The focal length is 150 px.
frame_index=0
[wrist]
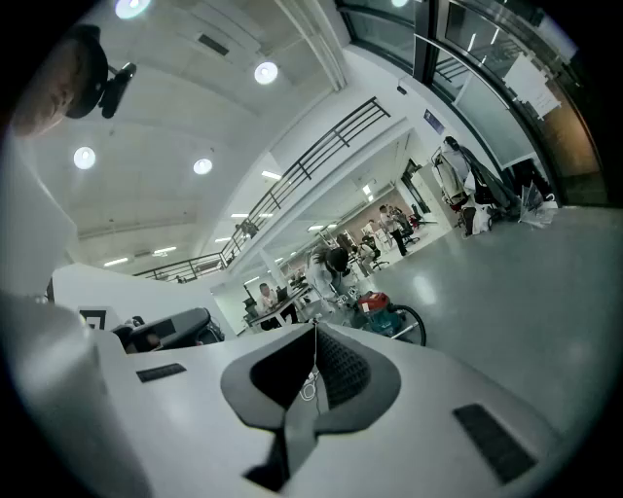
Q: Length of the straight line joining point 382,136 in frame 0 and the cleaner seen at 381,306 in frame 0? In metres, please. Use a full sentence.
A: The distance of point 382,136 in frame 0 from the cleaner seen at 381,306 in frame 0 is about 3.44 m.
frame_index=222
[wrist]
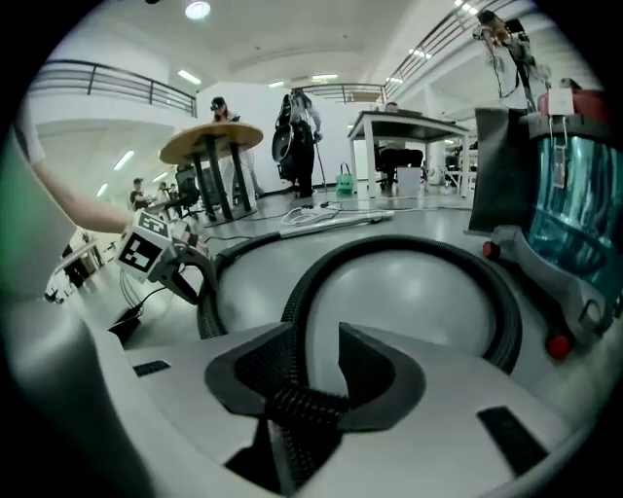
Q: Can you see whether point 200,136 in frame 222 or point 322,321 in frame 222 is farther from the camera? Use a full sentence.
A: Of point 200,136 in frame 222 and point 322,321 in frame 222, the more remote from the camera is point 200,136 in frame 222.
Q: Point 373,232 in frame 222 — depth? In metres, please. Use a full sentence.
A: Seen from the camera, point 373,232 in frame 222 lies at a depth of 0.50 m.
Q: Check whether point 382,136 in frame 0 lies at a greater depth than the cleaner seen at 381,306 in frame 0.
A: Yes
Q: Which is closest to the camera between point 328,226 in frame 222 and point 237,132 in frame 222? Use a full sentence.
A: Between point 237,132 in frame 222 and point 328,226 in frame 222, the nearer to the camera turns out to be point 328,226 in frame 222.
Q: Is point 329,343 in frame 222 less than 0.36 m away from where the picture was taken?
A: Yes
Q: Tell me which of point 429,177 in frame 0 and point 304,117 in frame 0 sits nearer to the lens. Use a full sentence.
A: Between point 429,177 in frame 0 and point 304,117 in frame 0, the one closer to the camera is point 429,177 in frame 0.
